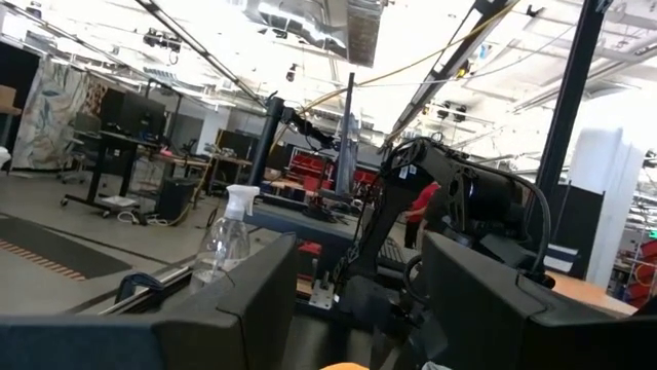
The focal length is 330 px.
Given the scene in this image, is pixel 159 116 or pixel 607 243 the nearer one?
pixel 607 243

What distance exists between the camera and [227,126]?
218.39 inches

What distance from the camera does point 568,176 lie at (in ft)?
12.670

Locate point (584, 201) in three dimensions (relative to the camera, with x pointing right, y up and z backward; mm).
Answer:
(2757, -151, -3584)

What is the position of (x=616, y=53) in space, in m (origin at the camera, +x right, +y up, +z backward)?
(2.739, 1.288, -3.163)

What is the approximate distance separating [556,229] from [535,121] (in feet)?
6.505

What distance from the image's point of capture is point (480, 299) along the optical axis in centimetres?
7.1

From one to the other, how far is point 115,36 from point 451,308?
6.436 m

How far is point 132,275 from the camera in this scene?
63.6 centimetres

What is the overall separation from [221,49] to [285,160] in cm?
205.6

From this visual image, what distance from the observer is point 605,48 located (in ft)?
10.367

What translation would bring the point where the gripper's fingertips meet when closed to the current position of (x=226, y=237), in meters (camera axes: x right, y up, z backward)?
(-0.189, -0.066, -0.457)

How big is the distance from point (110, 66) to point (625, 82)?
692.9 centimetres

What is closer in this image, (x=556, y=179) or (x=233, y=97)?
(x=556, y=179)

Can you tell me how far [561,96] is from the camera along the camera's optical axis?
2.467 ft

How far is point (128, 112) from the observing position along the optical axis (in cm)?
391.6

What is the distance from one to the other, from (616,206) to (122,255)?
16.508 feet

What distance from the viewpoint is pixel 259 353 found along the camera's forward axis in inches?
2.63

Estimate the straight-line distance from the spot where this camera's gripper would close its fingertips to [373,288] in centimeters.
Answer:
29.2

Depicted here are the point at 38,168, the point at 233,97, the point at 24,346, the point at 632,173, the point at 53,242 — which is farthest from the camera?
the point at 233,97

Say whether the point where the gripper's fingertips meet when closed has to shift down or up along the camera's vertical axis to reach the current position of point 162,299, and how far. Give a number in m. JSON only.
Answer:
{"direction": "down", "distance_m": 0.195}

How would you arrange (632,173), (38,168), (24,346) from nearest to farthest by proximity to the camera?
1. (24,346)
2. (632,173)
3. (38,168)

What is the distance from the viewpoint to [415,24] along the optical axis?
367.3cm

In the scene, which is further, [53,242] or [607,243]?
[607,243]

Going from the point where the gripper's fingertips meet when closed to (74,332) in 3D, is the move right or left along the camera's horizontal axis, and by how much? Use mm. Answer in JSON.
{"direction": "left", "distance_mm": 37}

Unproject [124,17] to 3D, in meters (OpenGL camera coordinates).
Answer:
(-3.067, 2.522, -4.881)

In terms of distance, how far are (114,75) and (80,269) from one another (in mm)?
3965
